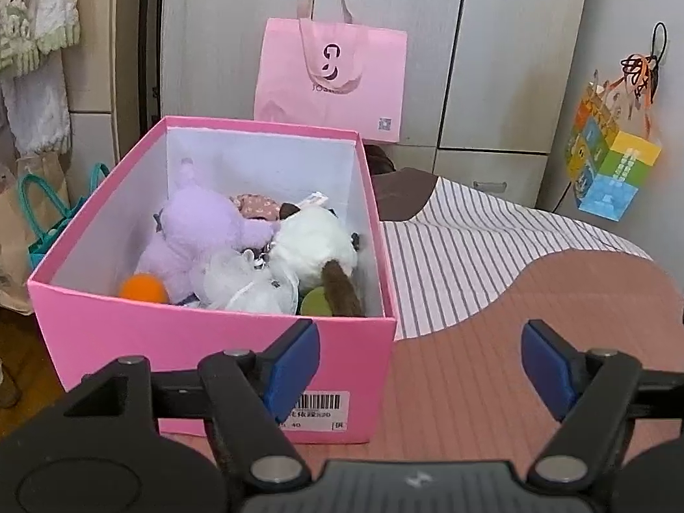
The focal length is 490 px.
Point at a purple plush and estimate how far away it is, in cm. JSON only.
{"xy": [199, 220], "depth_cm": 35.2}
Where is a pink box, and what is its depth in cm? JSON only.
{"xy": [86, 326], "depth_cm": 20.8}
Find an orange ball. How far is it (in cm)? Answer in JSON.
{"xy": [141, 287], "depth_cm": 31.6}
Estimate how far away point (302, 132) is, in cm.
46.8
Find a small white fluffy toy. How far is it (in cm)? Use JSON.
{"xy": [311, 238], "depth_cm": 36.8}
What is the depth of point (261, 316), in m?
0.22
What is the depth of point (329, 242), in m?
0.37
